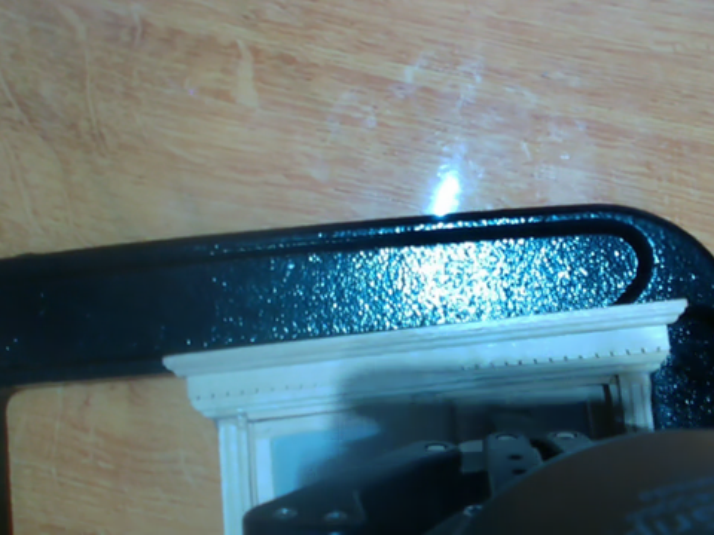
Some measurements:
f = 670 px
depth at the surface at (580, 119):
24 cm
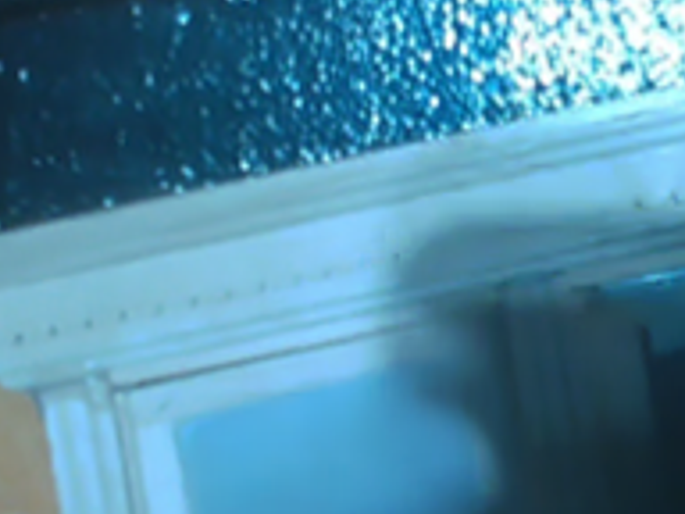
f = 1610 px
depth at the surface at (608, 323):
22 cm
